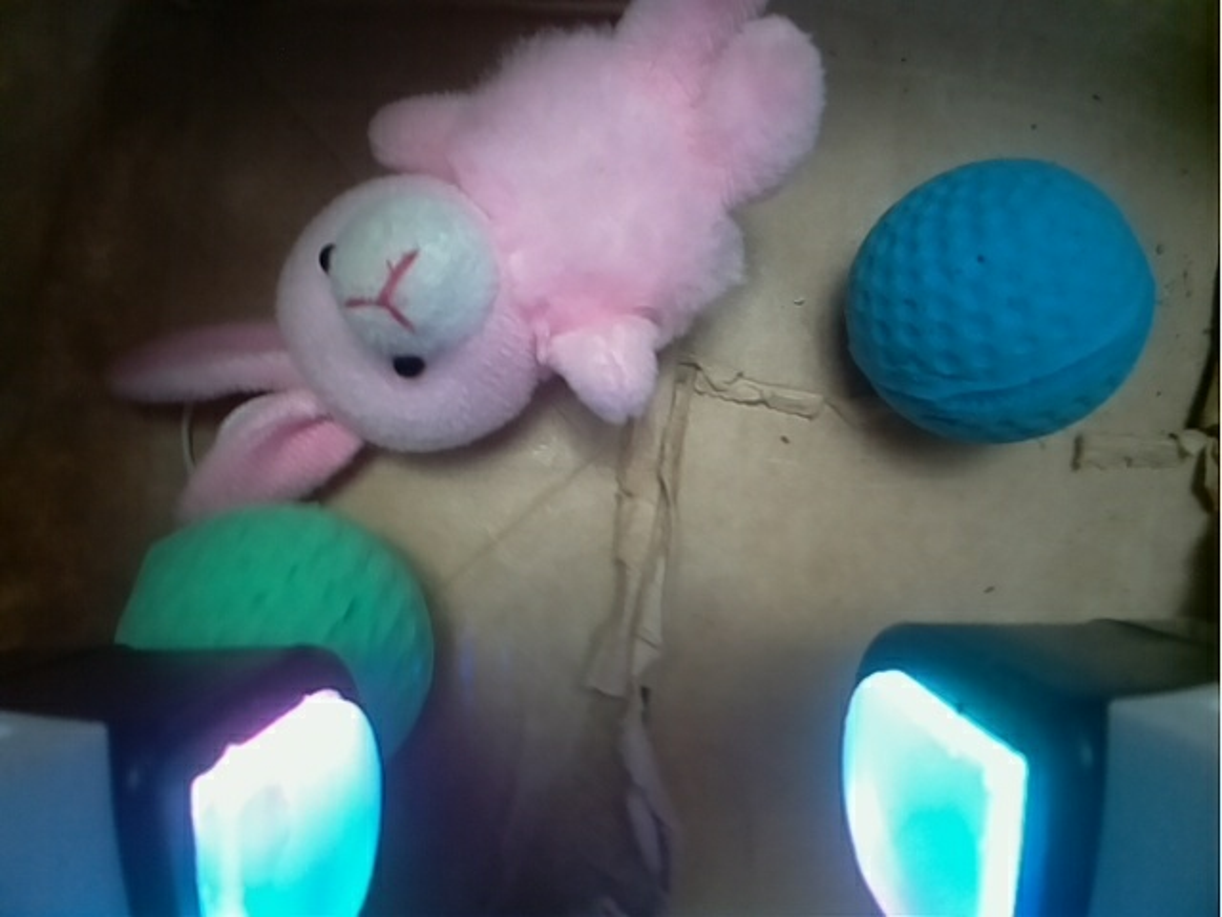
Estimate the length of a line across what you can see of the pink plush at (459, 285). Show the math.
Actual span ≈ 9.3 cm
Opposite edges: (231, 393), (820, 115)
Apparent span = √((820 - 231)² + (393 - 115)²) = 651 px
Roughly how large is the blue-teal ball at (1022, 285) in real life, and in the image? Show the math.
Actual span ≈ 3.9 cm
Opposite edges: (879, 391), (1122, 212)
Apparent span = √((1122 - 879)² + (391 - 212)²) = 302 px
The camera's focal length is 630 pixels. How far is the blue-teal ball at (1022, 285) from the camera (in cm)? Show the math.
Depth = focal length × actual span / apparent span = 630 × 3.9 / 302 = 8.1 cm
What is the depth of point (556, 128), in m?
0.075
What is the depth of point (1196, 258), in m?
0.108
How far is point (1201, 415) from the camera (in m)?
0.108
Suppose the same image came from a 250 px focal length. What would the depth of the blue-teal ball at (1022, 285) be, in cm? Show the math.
Depth = focal length × actual span / apparent span = 250 × 3.9 / 302 = 3.2 cm
